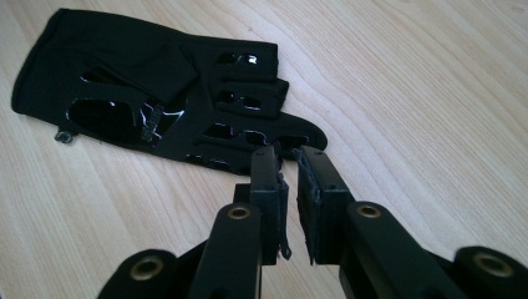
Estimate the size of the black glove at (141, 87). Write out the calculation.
Physical size: about 19.3 cm
Endpoints: (24, 66), (289, 114)
Size in pixels = sqrt((289 - 24)^2 + (114 - 66)^2) = 269 px
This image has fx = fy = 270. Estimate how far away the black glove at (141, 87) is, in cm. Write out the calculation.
Distance from the camera = focal length * physical size / size in pixels = 270 * 19.3 / 269 = 19.4 cm
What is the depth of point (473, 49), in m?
0.208
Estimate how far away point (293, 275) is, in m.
0.166
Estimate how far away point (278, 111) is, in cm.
18.9
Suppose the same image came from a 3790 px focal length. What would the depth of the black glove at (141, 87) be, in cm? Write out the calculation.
Distance from the camera = focal length * physical size / size in pixels = 3790 * 19.3 / 269 = 271.9 cm
